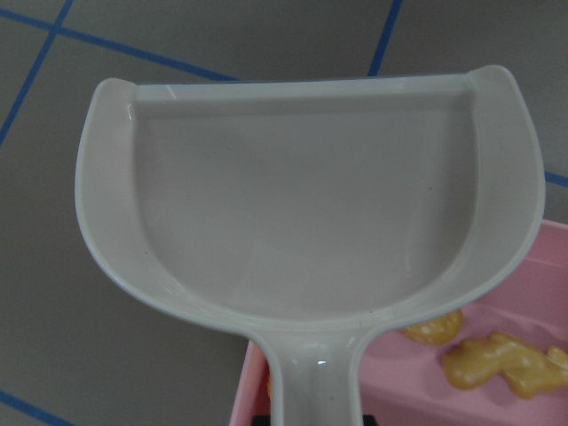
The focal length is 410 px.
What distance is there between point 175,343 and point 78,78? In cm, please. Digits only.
33.7

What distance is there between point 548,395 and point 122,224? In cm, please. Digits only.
40.7

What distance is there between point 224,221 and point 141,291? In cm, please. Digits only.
6.9

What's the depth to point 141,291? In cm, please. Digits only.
15.6

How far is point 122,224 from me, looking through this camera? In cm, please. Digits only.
19.3

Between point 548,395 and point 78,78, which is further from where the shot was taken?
point 78,78

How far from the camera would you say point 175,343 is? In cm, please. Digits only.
42.6

